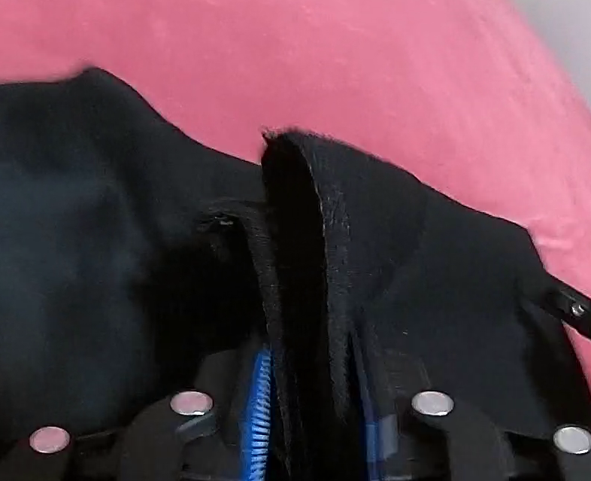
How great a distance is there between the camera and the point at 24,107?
0.498 feet

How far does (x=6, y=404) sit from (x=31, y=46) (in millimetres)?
163

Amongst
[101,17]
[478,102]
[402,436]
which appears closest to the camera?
[402,436]

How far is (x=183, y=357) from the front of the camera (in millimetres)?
150

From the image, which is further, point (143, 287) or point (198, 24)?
point (198, 24)

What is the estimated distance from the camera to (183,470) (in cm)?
6.6

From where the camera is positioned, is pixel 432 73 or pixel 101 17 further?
pixel 432 73

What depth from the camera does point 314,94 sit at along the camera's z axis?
0.294 m

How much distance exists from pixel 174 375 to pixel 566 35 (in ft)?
6.922

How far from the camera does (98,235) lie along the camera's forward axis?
154 millimetres

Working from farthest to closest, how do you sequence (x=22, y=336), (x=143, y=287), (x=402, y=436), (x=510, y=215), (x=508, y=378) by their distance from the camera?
1. (x=510, y=215)
2. (x=508, y=378)
3. (x=143, y=287)
4. (x=22, y=336)
5. (x=402, y=436)

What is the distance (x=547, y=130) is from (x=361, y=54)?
0.403 metres

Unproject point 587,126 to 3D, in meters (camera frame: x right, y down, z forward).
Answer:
(0.655, -0.243, 0.866)

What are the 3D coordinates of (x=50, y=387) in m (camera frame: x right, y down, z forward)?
(-0.074, 0.046, 0.122)

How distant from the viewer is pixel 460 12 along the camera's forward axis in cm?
65.2

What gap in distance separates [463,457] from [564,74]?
50.61 inches

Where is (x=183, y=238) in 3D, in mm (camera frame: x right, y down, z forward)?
(-41, 0, 168)

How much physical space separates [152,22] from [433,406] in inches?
9.74

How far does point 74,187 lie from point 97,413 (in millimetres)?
79

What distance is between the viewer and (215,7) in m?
0.277

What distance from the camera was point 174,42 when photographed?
0.241 meters

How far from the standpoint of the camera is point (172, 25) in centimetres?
24.6

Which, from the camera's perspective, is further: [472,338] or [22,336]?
[472,338]
